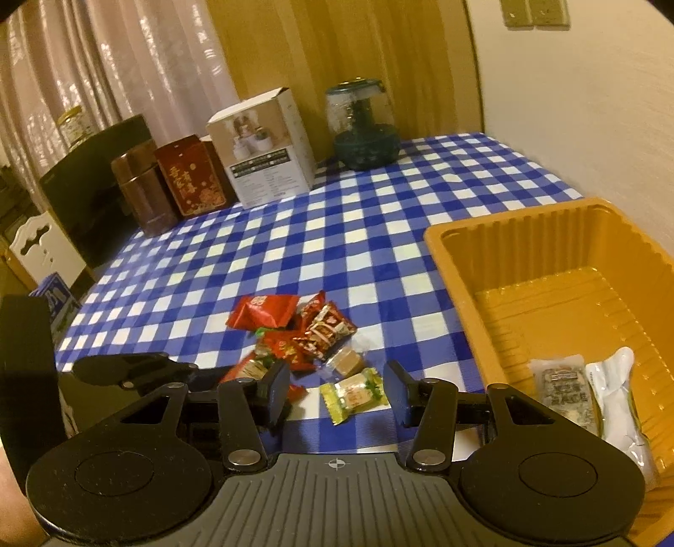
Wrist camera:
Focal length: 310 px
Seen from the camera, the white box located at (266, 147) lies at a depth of 0.486 m.
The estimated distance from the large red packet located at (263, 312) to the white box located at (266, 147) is 0.329 m.
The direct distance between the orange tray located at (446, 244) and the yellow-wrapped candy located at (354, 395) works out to 0.143 m.
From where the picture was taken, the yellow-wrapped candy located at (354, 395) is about 0.219 m away.
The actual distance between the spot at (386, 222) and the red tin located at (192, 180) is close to 0.399 m.
